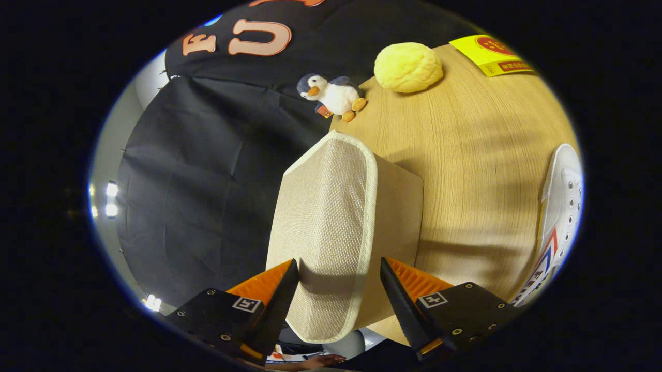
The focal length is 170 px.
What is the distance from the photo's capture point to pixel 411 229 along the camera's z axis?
220mm

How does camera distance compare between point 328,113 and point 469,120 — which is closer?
point 469,120

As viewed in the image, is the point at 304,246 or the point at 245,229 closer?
the point at 304,246

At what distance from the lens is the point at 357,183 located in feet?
0.486

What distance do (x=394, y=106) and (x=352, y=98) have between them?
0.154 m

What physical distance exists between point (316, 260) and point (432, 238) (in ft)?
0.622

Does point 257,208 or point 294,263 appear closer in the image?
point 294,263

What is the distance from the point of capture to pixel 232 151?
2.457 feet

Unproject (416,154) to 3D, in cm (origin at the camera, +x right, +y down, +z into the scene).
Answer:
(14.9, -8.2, 28.6)

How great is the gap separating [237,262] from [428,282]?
3.152ft

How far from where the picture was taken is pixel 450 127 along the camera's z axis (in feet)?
0.736

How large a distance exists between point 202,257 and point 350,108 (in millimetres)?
1055

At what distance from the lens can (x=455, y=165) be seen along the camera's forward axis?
0.214m

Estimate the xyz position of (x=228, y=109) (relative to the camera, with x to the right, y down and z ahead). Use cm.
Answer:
(-61.9, -54.8, 71.7)

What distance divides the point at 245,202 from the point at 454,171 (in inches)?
34.27

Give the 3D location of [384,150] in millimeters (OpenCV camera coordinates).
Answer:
(108, -112, 366)

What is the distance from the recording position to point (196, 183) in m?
0.654

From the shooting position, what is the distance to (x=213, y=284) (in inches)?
25.21

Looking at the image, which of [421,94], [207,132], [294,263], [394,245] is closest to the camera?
[294,263]

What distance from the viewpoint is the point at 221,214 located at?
721 millimetres

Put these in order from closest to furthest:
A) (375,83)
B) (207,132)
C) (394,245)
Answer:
(394,245) < (375,83) < (207,132)

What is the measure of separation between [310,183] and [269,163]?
2.538ft

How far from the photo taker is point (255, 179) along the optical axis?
0.813 m
